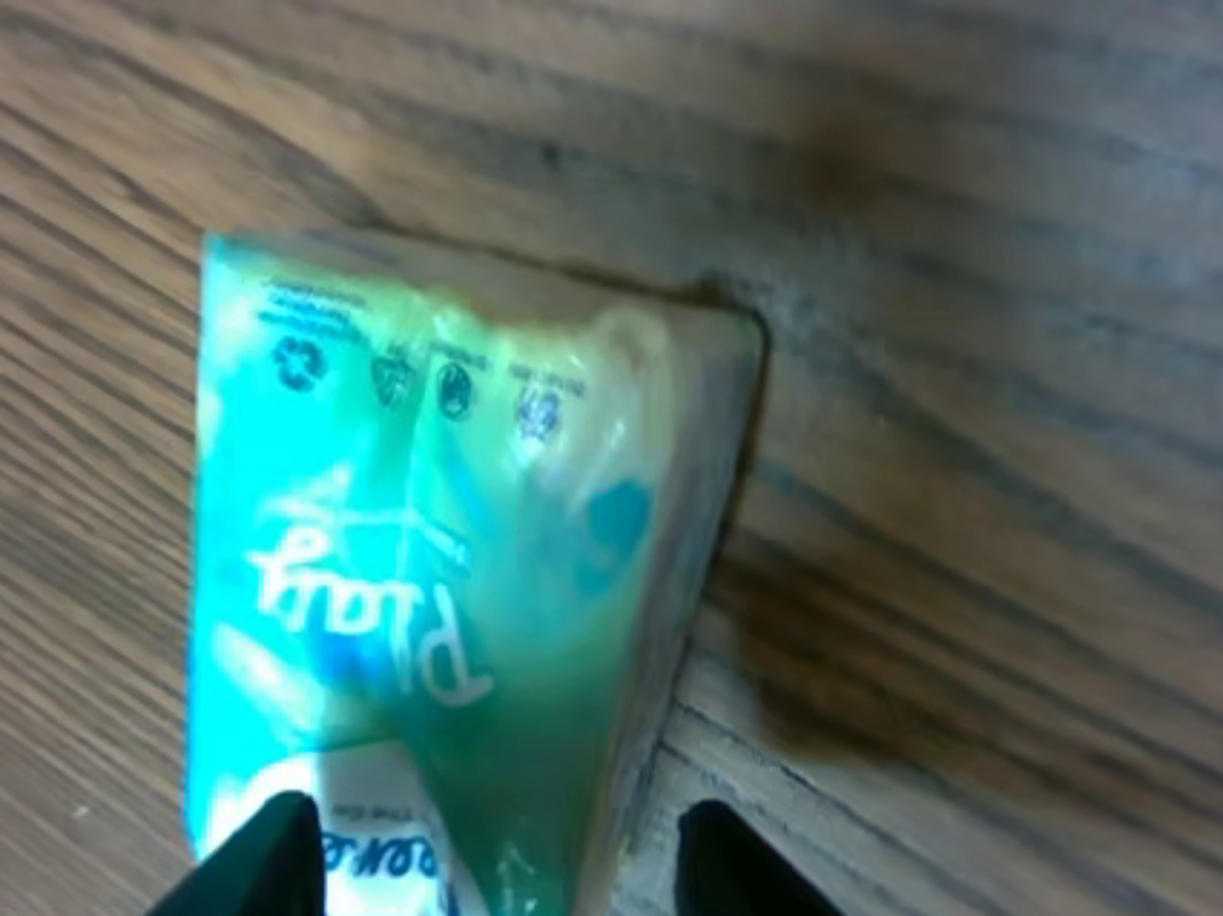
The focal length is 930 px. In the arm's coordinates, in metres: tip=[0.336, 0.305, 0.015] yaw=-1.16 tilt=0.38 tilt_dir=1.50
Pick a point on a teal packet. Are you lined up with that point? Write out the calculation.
Teal packet: pixel (475, 414)
Going straight down, the gripper lands at: (506, 843)
Offset right in the picture ≈ 0.000 m
Offset up in the picture ≈ 0.045 m
Picture right, in the arm's axes = (cos(yaw), sin(yaw)) = (cos(-1.16), sin(-1.16)) = (0.399, -0.917)
Picture up, in the arm's axes = (-sin(yaw), cos(yaw)) = (0.917, 0.399)
Move = offset right * picture right + offset up * picture up = 0.000 * (0.399, -0.917) + 0.045 * (0.917, 0.399) = (0.041, 0.018) m
Target = tip + move = (0.336, 0.305) + (0.041, 0.018) = (0.377, 0.323) m
Length of the move = sqrt(0.041^2 + 0.018^2) = 0.045 m
Lined up (within 0.02 m)? 0.045 >= 0.02, so no
